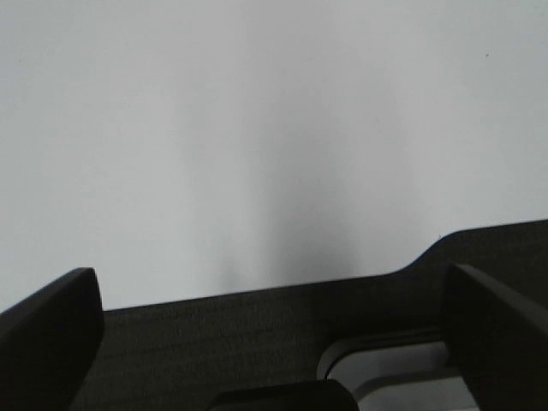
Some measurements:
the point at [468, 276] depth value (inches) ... 4
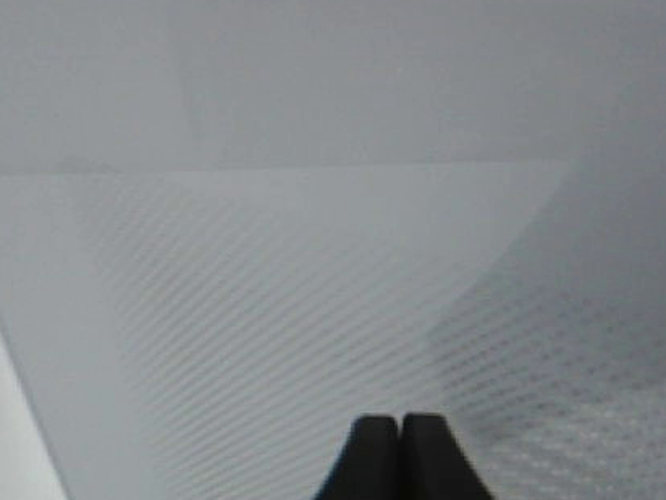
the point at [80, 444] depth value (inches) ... 10
